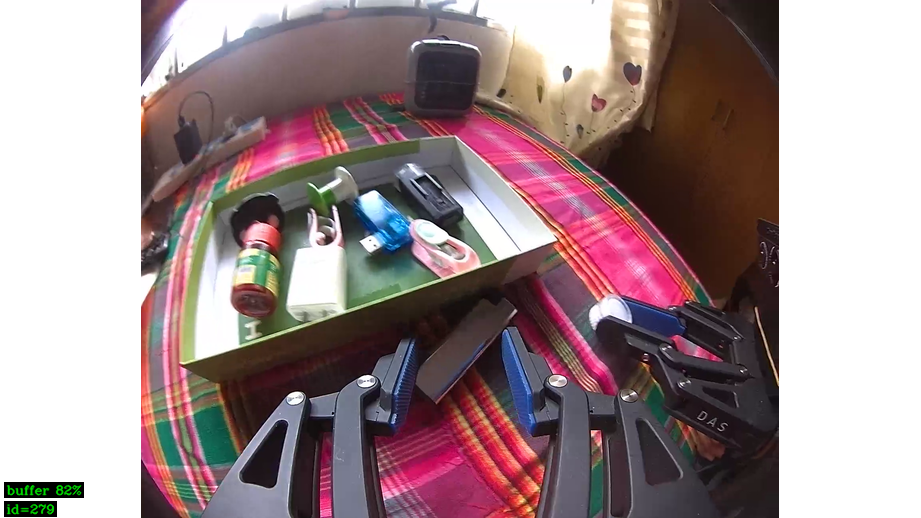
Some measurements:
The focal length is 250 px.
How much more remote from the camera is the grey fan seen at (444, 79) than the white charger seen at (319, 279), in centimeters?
16.9
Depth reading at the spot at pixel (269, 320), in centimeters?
11.6
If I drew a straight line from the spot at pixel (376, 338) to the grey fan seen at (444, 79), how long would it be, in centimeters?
36.3
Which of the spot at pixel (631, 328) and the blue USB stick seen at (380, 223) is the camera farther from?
blue USB stick seen at (380, 223)
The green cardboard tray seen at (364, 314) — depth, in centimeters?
10.6
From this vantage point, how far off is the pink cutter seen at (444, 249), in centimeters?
15.0
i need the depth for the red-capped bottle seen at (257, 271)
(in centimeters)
10.3
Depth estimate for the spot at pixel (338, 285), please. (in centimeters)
12.2
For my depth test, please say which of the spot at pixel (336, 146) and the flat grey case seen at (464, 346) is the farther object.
spot at pixel (336, 146)
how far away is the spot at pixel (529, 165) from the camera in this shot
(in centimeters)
28.4
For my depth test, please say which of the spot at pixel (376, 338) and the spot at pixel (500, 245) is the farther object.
spot at pixel (500, 245)
